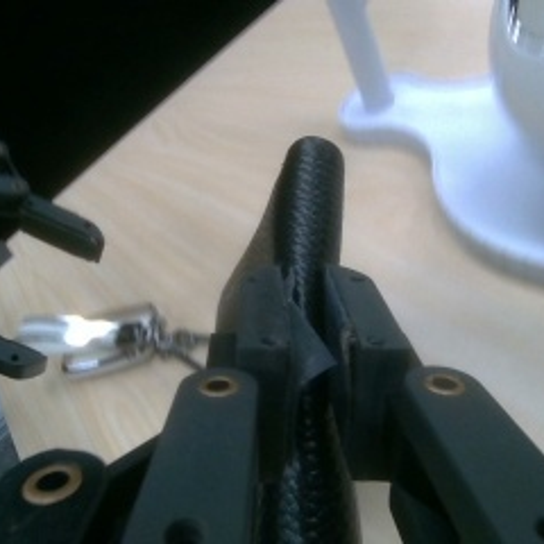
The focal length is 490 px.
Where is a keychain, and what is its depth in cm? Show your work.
Location: (87, 334)
Opposite edges: (109, 314), (115, 371)
Size in pixels = √((115 - 109)² + (371 - 314)²) = 57 px
Real size ≈ 4.0 cm
Depth = focal length · real size / size in pixels = 490 · 4.0 / 57 = 34.4 cm
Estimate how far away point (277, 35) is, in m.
0.504
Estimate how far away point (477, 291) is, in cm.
23.2
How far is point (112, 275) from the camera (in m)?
0.379
